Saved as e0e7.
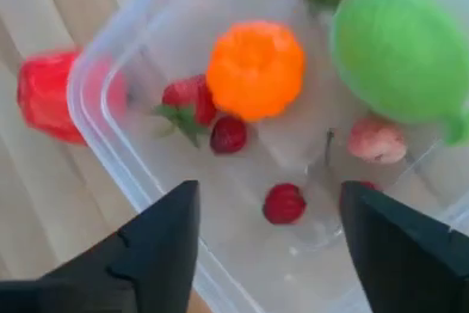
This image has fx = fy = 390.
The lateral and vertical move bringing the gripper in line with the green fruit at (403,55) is 5.5 cm right and 2.9 cm up.
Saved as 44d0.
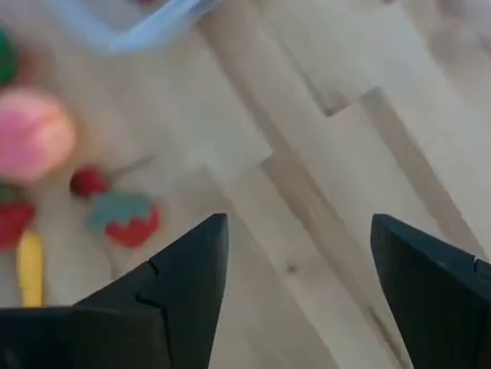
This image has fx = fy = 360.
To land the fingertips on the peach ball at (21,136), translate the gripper 15.2 cm left, 0.2 cm up and 9.8 cm forward.
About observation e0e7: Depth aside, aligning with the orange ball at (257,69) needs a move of 0.5 cm left and 1.7 cm up.
